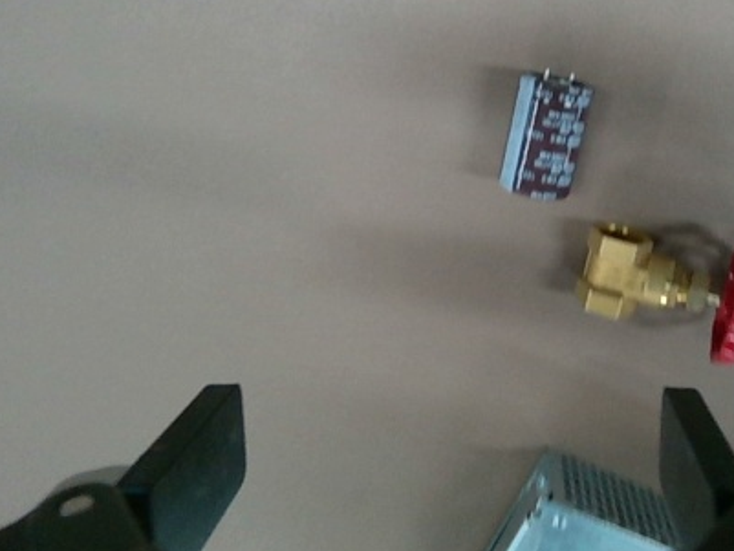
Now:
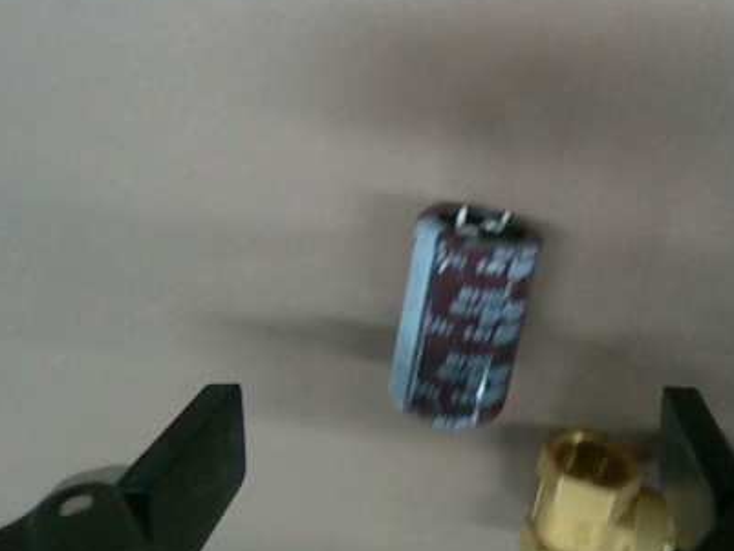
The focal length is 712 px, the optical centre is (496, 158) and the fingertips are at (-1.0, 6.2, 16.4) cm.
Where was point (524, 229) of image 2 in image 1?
[583, 83]
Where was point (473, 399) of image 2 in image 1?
[554, 181]
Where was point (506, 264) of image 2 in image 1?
[574, 98]
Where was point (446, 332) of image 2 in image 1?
[540, 138]
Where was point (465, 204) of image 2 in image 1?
[547, 69]
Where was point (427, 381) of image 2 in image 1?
[527, 169]
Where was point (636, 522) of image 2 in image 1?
[649, 266]
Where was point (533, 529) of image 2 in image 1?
[585, 279]
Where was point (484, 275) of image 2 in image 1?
[562, 104]
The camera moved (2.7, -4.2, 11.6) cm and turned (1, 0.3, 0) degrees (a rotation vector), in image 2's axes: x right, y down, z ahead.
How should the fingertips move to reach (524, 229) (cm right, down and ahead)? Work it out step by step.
Match in image 1: (583, 83)
Lens distortion: small
With the camera's turn undone = (583, 83) rotated by (-1, -0.3, 0) degrees = (579, 96)
Shift in y = 96 - 229 = -133 px
Pixels from centre = 96 - 158 = -62 px
Depth = (focal length * move down - pixels from centre * move ahead) / shift = (712 * (-4.2) - (-62) * 11.6) / (-133) = (-2990.4 - (-719.2)) / (-133) = -2271.2 / (-133) = 17.1 cm
Right of the camera = (x - centre x) * depth / focal length = (524 - 496) * 17.1 / 712 = 0.7 cm
Down from the camera = (y - centre y) * depth / focal length = (229 - 158) * 17.1 / 712 = 1.7 cm
From the fingertips = (right, down, depth) - fingertips = (0.7, 1.7, 17.1) - (-1.0, 6.2, 16.4) = (1.7, -4.5, 0.7) cm
Between the fingers? no
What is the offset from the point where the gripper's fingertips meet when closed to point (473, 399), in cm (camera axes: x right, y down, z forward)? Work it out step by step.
Match in image 1: (554, 181)
Lens distortion: small
With the camera's turn undone = (554, 181) rotated by (-1, -0.3, 0) degrees = (550, 193)
Shift in y = 193 - 399 = -206 px
Pixels from centre = 193 - 158 = 35 px
Depth = (focal length * move down - pixels from centre * move ahead) / shift = (712 * (-4.2) - 35 * 11.6) / (-206) = (-2990.4 - 406) / (-206) = -3396.4 / (-206) = 16.5 cm
Right of the camera = (x - centre x) * depth / focal length = (473 - 496) * 16.5 / 712 = -0.5 cm
Down from the camera = (y - centre y) * depth / focal length = (399 - 158) * 16.5 / 712 = 5.6 cm
From the fingertips = (right, down, depth) - fingertips = (-0.5, 5.6, 16.5) - (-1.0, 6.2, 16.4) = (0.5, -0.6, 0.1) cm
Between the fingers? yes
